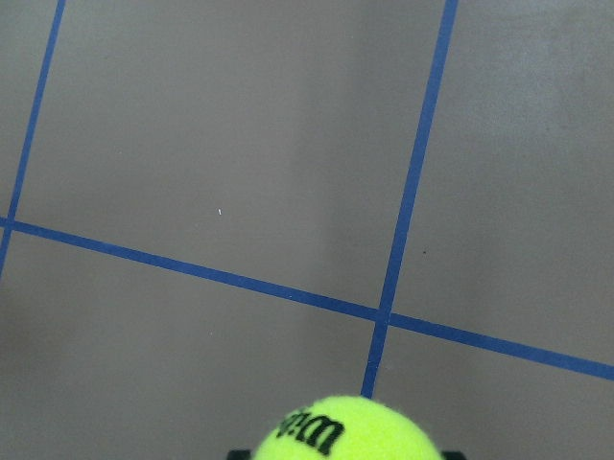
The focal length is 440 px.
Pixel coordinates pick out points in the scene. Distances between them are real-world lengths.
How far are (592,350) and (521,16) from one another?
0.258 m

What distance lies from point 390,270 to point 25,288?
0.365 m

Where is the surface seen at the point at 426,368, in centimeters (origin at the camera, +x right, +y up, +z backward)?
(9.2, -10.8, -34.1)

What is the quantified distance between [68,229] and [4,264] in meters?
0.086

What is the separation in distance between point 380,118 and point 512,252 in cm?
14.9

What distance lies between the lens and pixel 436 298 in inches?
13.55

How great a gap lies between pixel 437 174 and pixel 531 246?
0.287 ft

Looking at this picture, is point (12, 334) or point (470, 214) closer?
point (470, 214)

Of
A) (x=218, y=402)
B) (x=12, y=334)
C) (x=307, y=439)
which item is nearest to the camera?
(x=307, y=439)

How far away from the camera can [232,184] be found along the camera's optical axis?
39.8 centimetres

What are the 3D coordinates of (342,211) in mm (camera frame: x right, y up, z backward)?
(30, 14, -370)

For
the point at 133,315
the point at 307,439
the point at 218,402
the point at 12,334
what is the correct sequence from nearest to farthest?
the point at 307,439, the point at 218,402, the point at 133,315, the point at 12,334

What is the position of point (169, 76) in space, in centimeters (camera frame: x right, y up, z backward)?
(-13.3, 14.7, -42.6)

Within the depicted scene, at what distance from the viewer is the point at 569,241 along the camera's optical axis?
324mm

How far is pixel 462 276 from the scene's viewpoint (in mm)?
341

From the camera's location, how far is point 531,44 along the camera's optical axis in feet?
1.126

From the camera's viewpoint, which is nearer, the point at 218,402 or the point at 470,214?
the point at 470,214

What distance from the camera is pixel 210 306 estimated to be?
393 millimetres

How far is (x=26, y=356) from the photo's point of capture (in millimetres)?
439

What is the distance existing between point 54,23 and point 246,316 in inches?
14.85

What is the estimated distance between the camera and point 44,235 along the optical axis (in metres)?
0.447

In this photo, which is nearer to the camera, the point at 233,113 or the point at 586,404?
the point at 586,404

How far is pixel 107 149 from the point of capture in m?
0.437
